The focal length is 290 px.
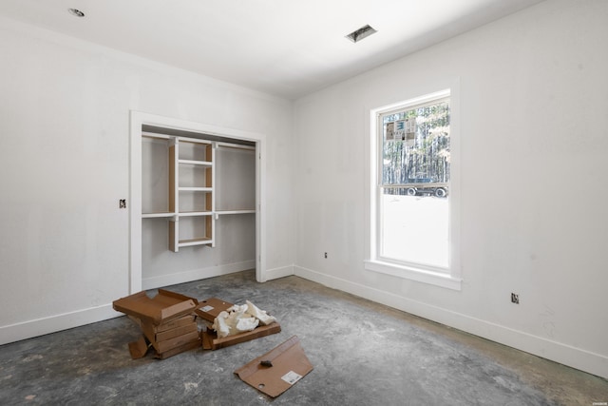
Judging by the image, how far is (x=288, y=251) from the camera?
4805 millimetres

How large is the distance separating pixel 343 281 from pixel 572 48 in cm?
331

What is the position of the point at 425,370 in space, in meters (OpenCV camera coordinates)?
(0.92, 1.27, 2.19)

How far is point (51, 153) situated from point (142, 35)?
1.47m

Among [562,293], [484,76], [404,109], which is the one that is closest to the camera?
[562,293]

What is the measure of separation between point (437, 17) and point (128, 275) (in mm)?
4100

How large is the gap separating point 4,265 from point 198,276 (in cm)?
229

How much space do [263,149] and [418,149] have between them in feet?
7.50

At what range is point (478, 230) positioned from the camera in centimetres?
275

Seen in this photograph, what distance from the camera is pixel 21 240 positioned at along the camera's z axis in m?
2.69

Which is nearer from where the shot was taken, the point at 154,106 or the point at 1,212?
the point at 1,212

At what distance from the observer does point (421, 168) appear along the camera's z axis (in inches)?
128

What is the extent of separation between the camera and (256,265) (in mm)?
4941

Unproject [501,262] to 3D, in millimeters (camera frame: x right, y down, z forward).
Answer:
(1791, 544, 2615)

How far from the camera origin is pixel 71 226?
2932mm

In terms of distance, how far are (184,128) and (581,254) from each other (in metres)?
4.18

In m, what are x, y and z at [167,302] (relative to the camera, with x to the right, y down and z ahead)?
(-1.27, 0.93, 2.69)

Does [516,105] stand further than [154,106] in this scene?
No

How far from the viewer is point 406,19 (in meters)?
2.62

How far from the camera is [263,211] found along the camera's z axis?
14.7 feet

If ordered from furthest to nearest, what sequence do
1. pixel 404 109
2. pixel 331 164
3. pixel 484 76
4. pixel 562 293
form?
pixel 331 164 → pixel 404 109 → pixel 484 76 → pixel 562 293

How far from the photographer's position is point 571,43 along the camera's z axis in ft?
7.40

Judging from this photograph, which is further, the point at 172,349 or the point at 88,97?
the point at 88,97
